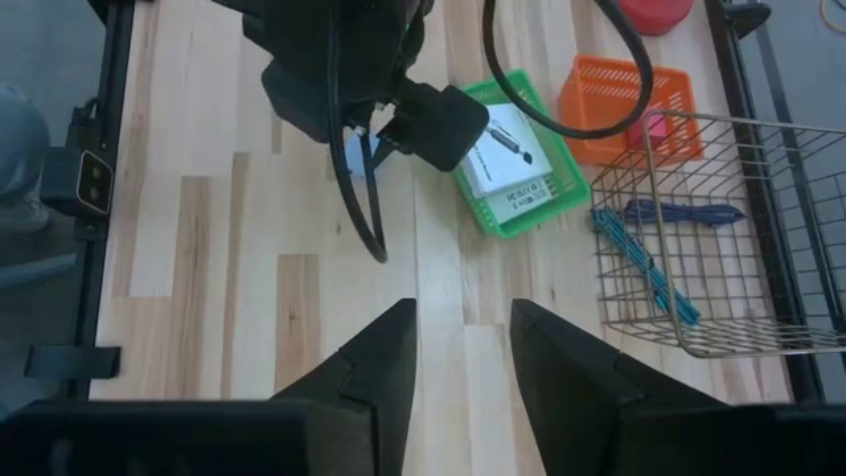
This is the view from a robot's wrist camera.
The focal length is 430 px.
The white card pack @ column 509, row 158 closer than 50cm to the fingertips?
=> Yep.
